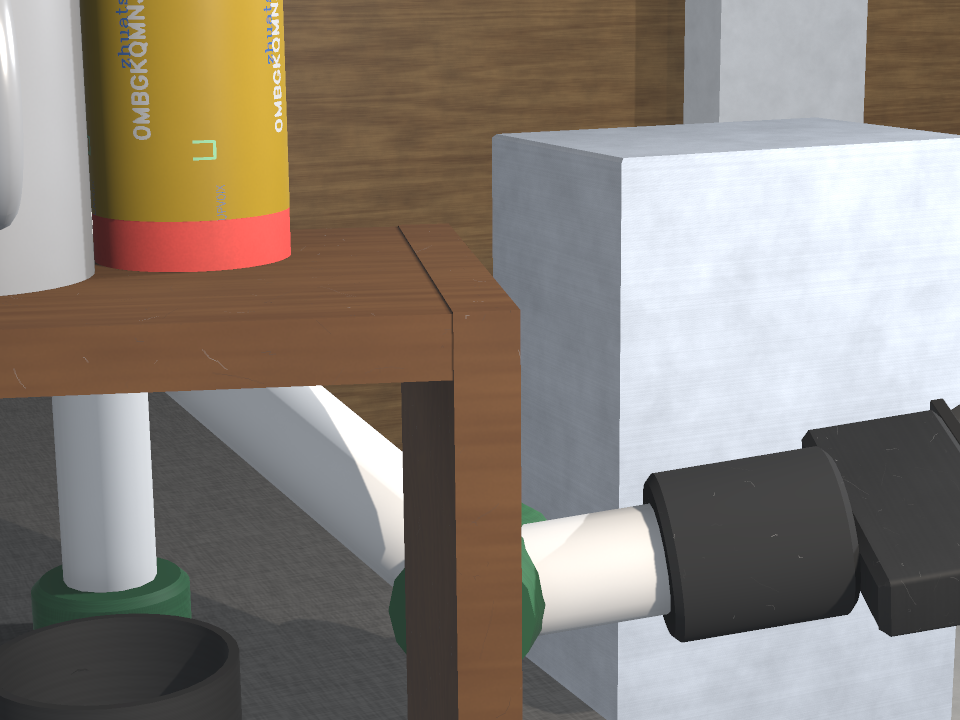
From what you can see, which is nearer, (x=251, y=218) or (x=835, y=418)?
(x=251, y=218)

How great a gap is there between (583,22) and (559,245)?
2.184 m

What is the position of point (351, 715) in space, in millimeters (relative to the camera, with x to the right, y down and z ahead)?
(-56, 154, 768)

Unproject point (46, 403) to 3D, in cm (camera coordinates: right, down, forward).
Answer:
(-32.4, 3.2, 132.6)

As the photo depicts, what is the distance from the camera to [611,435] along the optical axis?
5.532 feet

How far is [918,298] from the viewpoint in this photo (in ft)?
5.860

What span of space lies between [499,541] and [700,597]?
20.7cm

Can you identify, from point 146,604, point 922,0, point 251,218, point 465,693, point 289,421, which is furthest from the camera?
point 922,0

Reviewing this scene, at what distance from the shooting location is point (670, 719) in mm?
1760

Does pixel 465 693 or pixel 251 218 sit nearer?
pixel 465 693

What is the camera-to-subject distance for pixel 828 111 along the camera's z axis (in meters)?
3.627

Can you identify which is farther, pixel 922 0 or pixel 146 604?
pixel 922 0

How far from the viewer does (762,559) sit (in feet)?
2.162

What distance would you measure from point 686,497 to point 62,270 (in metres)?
0.268

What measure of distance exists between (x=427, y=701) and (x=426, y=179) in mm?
3238

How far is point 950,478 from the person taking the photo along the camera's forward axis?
691 mm

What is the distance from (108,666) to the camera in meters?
0.557

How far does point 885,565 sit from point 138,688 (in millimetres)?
272

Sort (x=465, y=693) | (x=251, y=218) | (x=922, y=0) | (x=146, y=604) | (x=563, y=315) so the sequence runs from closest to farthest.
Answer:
(x=465, y=693)
(x=251, y=218)
(x=146, y=604)
(x=563, y=315)
(x=922, y=0)

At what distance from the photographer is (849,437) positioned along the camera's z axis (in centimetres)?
72.5

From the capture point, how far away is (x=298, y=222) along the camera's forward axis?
12.076ft

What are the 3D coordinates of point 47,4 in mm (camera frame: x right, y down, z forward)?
(-118, -97, 487)
